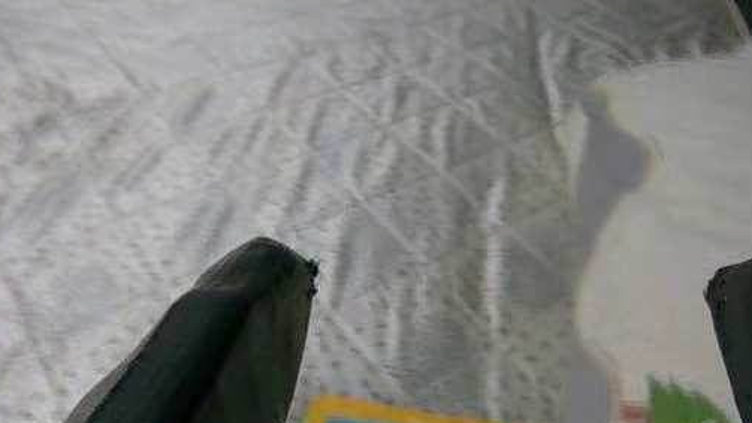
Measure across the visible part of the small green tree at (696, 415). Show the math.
Actual size ≈ 3.9 cm
Opposite edges: (649, 413), (726, 417)
Size in the image = √((726 − 649)² + (417 − 413)²) = 77 px
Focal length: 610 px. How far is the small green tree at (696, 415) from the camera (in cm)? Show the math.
Depth = focal length × actual size / size in the image = 610 × 3.9 / 77 = 30.9 cm
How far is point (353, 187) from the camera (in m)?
0.610
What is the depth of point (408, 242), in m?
0.564
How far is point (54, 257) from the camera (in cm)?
52.0
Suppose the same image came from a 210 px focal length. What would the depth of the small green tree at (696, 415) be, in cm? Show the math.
Depth = focal length × actual size / size in the image = 210 × 3.9 / 77 = 10.6 cm
